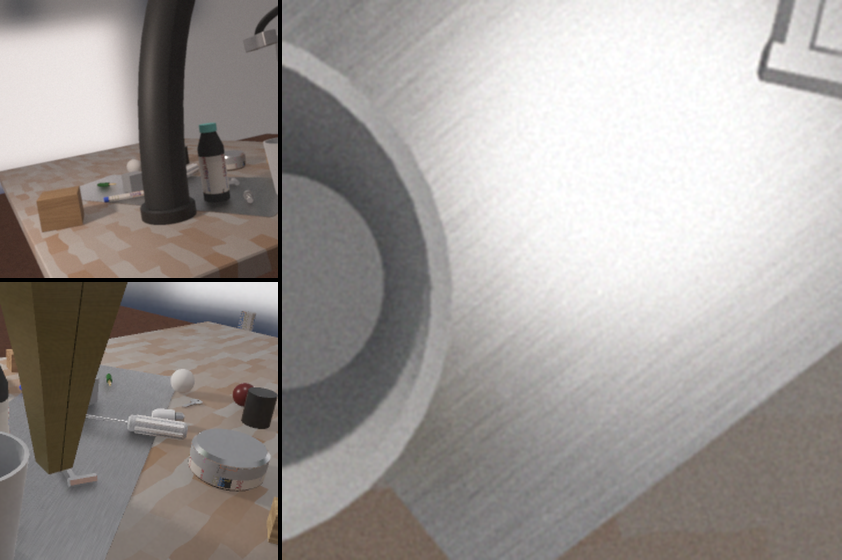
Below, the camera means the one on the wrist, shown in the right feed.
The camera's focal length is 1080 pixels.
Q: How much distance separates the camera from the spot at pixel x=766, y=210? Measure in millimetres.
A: 249 millimetres.
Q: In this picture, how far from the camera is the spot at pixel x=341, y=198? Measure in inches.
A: 9.2 inches.
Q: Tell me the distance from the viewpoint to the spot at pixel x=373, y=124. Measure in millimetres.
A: 152 millimetres.
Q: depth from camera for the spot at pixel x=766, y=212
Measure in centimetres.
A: 24.9 centimetres.
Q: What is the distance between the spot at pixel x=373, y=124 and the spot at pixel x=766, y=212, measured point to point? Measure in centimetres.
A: 12.1 centimetres.
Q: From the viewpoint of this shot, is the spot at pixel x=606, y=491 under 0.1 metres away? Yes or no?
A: No.
